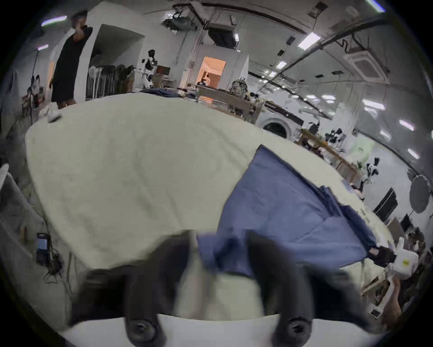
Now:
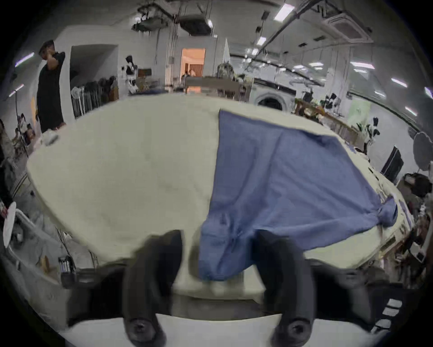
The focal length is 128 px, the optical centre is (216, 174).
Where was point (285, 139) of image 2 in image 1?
[282, 172]
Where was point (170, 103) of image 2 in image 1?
[178, 111]
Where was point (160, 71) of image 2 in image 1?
[178, 73]
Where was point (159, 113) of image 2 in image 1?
[164, 120]
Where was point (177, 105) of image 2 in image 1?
[184, 114]
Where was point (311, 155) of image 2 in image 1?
[305, 192]
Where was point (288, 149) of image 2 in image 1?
[283, 183]
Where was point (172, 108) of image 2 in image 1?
[179, 117]
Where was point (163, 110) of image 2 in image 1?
[169, 116]
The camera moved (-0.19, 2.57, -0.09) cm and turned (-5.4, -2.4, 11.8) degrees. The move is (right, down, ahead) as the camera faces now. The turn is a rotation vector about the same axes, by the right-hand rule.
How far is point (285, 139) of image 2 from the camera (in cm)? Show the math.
In image 1: (282, 172)
Lens distortion: too large to triangulate
Depth ≈ 37.3 cm
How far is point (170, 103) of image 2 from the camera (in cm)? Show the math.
In image 1: (178, 111)
Lens distortion: too large to triangulate
Depth ≈ 53.8 cm
